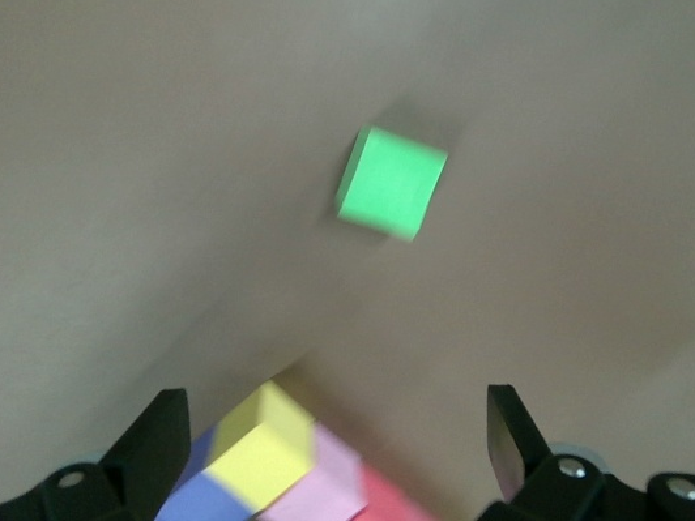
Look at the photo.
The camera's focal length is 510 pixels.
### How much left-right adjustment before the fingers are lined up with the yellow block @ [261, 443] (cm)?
Left by 7.4cm.

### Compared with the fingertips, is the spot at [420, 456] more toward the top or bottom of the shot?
Bottom.

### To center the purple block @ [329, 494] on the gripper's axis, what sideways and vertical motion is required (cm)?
Left by 2.2cm, down by 20.9cm.

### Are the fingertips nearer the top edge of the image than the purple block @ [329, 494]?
Yes.

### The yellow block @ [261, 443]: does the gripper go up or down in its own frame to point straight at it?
Down.

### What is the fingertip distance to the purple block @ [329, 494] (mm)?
Around 317mm.

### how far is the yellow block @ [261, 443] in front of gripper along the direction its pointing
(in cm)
Around 22.1cm.

